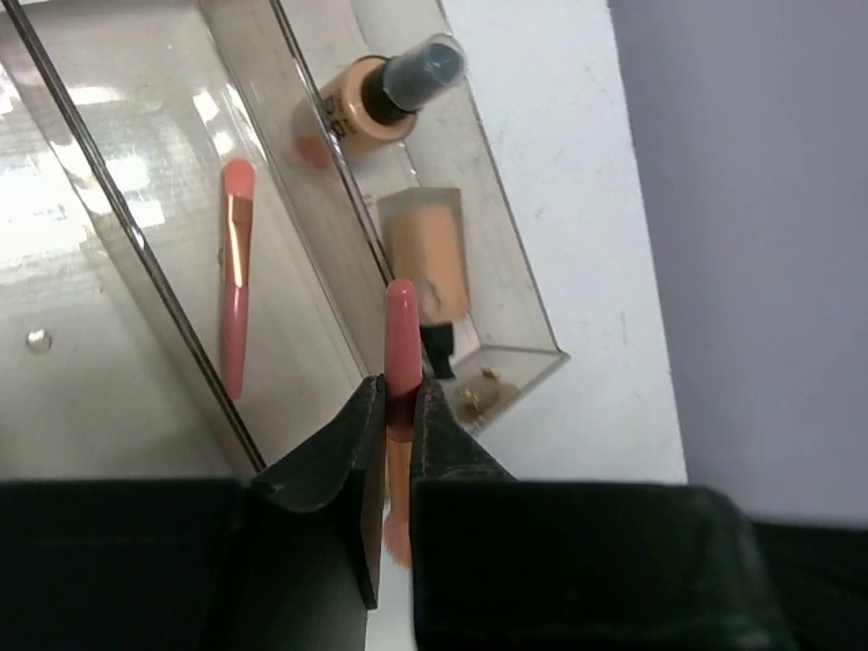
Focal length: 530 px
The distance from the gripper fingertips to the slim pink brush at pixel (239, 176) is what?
Roughly 14.6 cm

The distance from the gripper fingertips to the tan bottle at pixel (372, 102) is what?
Roughly 12.9 cm

